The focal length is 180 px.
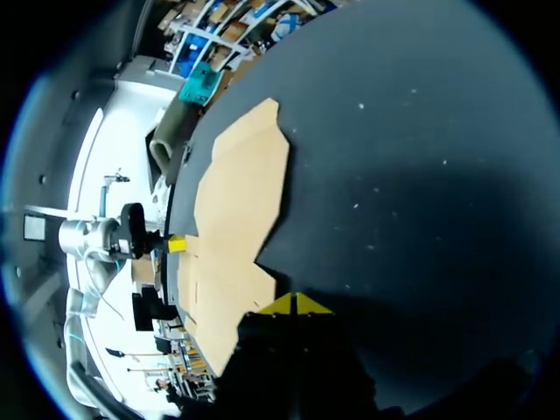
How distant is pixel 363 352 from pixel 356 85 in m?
0.18

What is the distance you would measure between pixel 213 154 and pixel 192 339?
0.43 meters

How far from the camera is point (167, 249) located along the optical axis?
29.5cm

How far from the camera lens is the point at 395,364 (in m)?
0.06

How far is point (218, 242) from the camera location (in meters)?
0.23

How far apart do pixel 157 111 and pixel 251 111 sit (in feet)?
11.66

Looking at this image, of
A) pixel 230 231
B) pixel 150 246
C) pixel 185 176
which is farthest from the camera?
pixel 185 176

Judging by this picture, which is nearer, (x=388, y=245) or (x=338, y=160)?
(x=388, y=245)

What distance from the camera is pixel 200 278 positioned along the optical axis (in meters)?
0.28

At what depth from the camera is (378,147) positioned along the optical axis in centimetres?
9.1

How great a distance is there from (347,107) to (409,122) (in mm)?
49

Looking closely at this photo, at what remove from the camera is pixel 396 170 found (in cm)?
8.2

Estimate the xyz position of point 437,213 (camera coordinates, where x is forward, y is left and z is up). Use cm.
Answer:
(6.5, -6.7, 0.5)

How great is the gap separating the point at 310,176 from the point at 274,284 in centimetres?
8.5

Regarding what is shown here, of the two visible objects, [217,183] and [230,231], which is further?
[217,183]

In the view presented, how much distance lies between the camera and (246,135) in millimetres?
214

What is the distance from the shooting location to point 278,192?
142 millimetres

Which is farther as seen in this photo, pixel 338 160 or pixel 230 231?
pixel 230 231

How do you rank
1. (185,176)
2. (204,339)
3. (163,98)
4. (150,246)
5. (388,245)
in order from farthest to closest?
(163,98) > (185,176) > (150,246) > (204,339) > (388,245)

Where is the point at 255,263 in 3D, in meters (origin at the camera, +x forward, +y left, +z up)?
(0.160, 0.033, -0.036)

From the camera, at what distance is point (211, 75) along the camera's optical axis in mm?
1252

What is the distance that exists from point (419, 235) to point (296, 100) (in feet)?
0.53

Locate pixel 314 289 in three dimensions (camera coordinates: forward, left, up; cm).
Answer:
(11.1, -1.4, -4.1)
